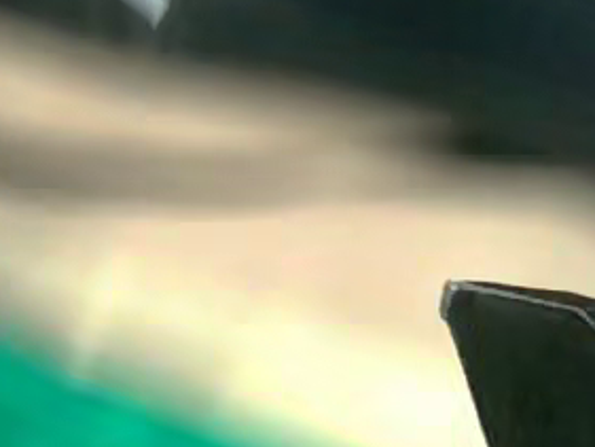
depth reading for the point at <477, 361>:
4 inches
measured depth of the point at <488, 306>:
4 inches
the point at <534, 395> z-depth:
4 inches
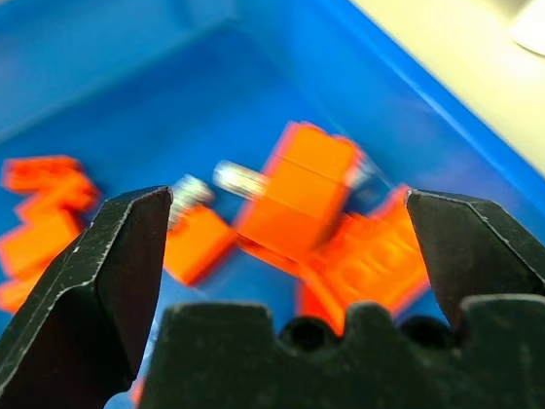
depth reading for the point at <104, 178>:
8 inches
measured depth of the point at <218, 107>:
8 inches
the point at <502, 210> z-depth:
3 inches
